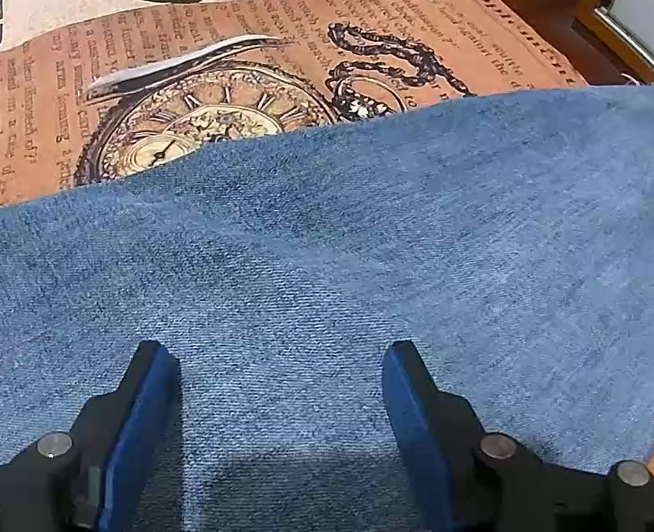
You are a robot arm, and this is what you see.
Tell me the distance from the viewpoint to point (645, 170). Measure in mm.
Around 205 mm
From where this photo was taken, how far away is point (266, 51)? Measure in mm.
Around 253 mm
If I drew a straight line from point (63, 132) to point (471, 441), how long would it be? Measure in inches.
Around 9.0 in
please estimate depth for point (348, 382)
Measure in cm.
Around 11.9 cm
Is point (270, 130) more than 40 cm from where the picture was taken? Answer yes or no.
No
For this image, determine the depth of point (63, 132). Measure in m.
Around 0.209 m
